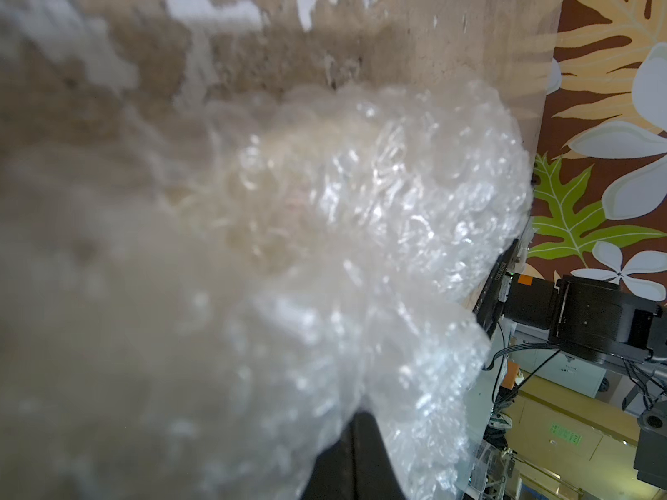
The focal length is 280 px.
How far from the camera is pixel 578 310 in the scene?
12.68 inches

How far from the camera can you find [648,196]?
1.519 ft

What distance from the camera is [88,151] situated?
4.6cm

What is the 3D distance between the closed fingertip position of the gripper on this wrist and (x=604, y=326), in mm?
369

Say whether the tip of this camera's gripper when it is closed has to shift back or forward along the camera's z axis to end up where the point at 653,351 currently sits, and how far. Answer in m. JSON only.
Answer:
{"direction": "forward", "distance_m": 0.196}

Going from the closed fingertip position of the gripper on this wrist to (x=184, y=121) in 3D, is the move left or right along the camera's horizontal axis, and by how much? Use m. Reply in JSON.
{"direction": "left", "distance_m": 0.034}

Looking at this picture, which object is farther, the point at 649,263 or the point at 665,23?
the point at 649,263

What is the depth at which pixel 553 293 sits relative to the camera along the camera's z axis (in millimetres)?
353

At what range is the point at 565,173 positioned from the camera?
0.52 m

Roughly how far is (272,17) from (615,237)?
0.73 meters

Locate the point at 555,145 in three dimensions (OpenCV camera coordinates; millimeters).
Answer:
(435, -191, 516)

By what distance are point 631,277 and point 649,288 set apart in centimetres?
3.3

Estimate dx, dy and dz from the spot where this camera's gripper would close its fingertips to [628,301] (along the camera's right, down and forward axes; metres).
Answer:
(0.327, 0.005, 0.199)

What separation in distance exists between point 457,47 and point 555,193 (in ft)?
1.88

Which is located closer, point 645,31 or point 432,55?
point 432,55

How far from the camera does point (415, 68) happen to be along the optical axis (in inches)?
4.21

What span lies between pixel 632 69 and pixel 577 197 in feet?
0.68

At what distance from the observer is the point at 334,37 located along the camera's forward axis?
0.07m

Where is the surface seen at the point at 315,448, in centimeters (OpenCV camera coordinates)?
(-0.4, 4.5, 6.9)

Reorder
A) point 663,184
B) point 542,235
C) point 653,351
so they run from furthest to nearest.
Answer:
point 542,235, point 663,184, point 653,351

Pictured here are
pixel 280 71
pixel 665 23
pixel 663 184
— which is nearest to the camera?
pixel 280 71

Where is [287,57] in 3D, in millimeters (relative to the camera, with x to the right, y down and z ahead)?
(-11, -43, 66)

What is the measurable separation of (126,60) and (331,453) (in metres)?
0.08

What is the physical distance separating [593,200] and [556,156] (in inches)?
4.17

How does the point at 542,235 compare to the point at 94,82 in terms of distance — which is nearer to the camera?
the point at 94,82

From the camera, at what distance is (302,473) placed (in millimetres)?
69

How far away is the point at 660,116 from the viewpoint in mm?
416
